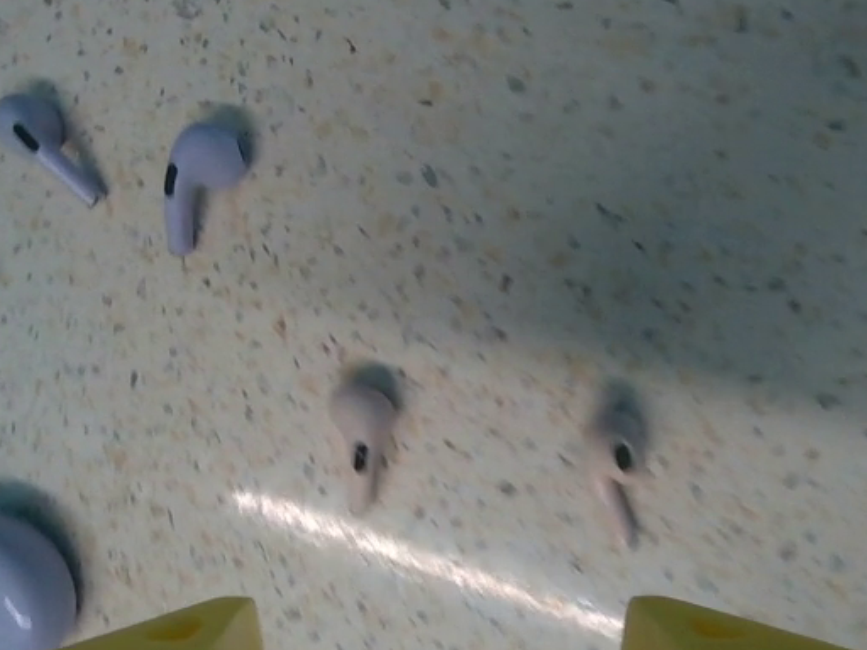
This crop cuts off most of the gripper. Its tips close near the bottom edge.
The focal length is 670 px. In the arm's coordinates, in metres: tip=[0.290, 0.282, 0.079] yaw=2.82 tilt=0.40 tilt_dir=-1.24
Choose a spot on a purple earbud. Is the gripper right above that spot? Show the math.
Purple earbud: at (209, 158)
Going straight down, the gripper lands at: (510, 490)
Offset right in the picture: about -0.068 m
Offset up in the picture: about 0.078 m
Picture right, in the arm's axes = (cos(yaw), sin(yaw)) = (cos(2.82), sin(2.82)) = (-0.949, 0.316)
Picture up, in the arm's axes = (-sin(yaw), cos(yaw)) = (-0.316, -0.949)
Move = offset right * picture right + offset up * picture up = -0.068 * (-0.949, 0.316) + 0.078 * (-0.316, -0.949) = (0.040, -0.096) m
Target = tip + move = (0.290, 0.282) + (0.040, -0.096) = (0.330, 0.186) m
Distance to move = sqrt(0.040^2 + (-0.096)^2) = 0.104 m
Lined up (within 0.02 m)? 0.104 >= 0.02, so no
